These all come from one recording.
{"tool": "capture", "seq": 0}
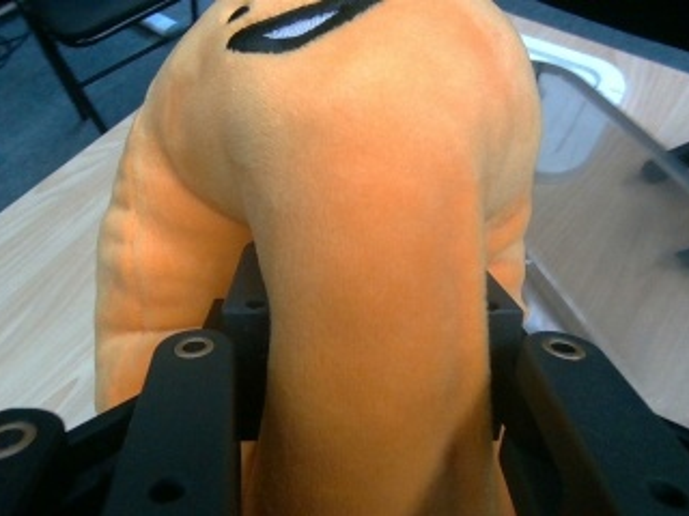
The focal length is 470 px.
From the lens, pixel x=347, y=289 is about 6.7 cm away.
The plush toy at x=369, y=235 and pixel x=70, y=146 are 158.4 cm apart.
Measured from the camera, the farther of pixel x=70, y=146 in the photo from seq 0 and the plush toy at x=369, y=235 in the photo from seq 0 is pixel x=70, y=146 in the photo from seq 0.
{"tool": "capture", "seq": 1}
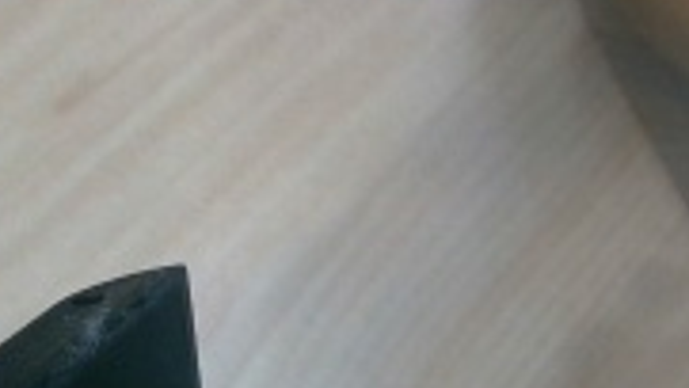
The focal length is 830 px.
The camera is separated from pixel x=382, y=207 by 25.3 cm.
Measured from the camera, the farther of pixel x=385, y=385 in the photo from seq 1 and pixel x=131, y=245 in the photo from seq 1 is pixel x=131, y=245 in the photo from seq 1.
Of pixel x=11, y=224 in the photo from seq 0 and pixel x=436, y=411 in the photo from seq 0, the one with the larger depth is pixel x=11, y=224 in the photo from seq 0.
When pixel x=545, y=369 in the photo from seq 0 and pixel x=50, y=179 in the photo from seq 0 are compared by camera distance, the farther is pixel x=50, y=179 in the photo from seq 0.
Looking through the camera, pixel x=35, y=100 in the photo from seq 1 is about 29.5 cm away.
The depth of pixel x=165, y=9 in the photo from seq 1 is 29.9 cm.
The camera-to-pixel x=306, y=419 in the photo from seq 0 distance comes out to 6.9 cm.
